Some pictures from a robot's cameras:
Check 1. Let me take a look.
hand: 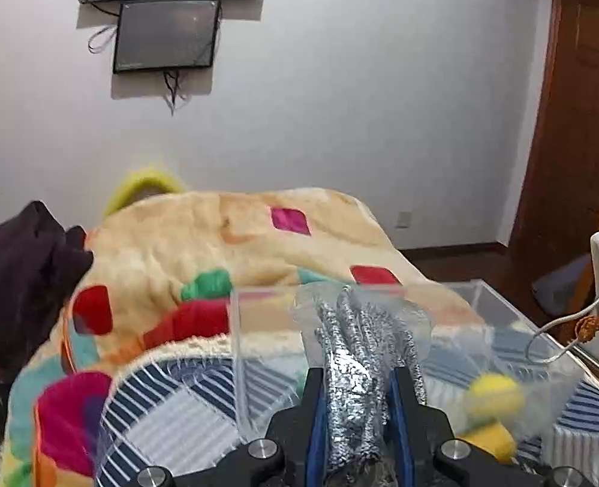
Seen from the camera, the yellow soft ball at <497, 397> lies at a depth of 19.2 cm.
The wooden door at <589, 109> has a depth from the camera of 148.2 cm.
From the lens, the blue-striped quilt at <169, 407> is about 26.6 cm away.
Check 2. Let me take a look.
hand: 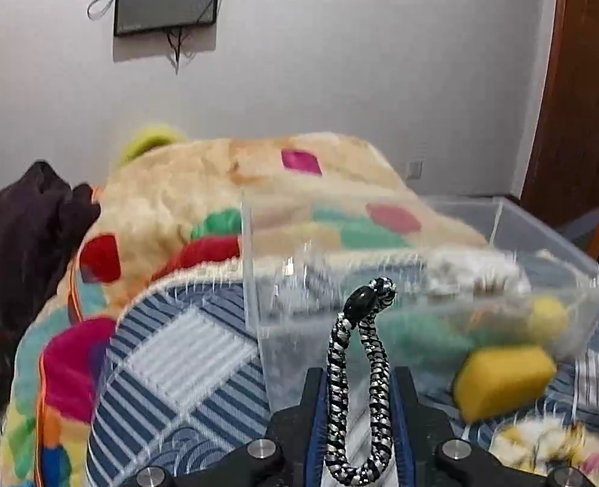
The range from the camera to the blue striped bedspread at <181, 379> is 21.9 cm.
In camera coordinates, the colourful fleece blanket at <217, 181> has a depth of 70.7 cm.
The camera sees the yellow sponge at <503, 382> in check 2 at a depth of 17.0 cm.
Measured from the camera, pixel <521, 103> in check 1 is 188.8 cm away.
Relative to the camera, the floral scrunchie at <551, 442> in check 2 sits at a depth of 14.6 cm.
